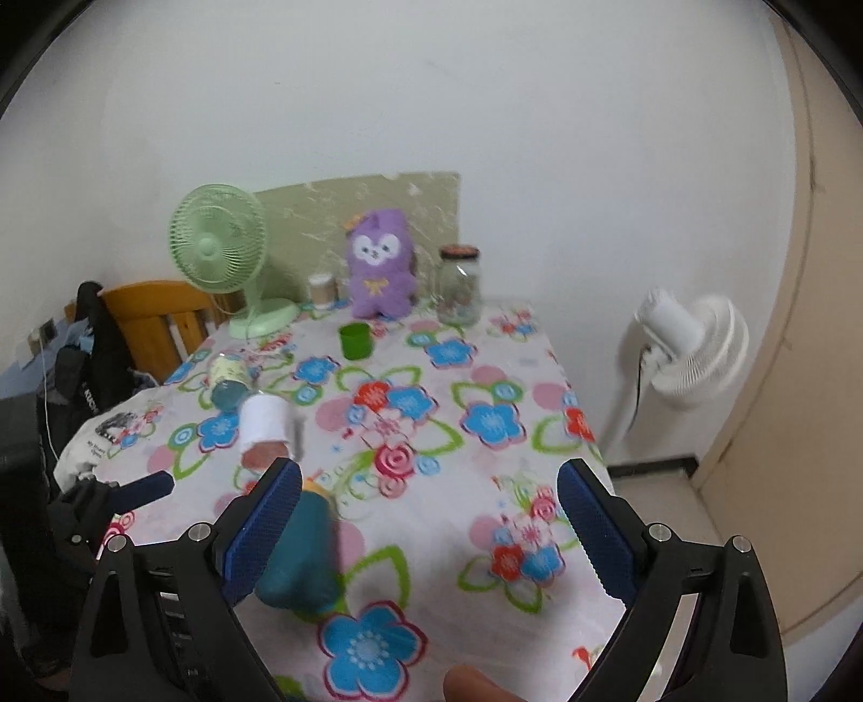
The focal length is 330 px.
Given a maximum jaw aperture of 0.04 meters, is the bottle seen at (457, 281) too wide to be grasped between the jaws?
Yes
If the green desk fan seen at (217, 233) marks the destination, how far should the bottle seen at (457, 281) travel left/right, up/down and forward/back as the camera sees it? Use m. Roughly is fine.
Left: 0.42 meters, up: 0.08 meters and back: 0.12 meters
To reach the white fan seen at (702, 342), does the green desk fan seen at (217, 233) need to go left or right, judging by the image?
Right
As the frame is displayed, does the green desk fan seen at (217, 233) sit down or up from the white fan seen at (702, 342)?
Up
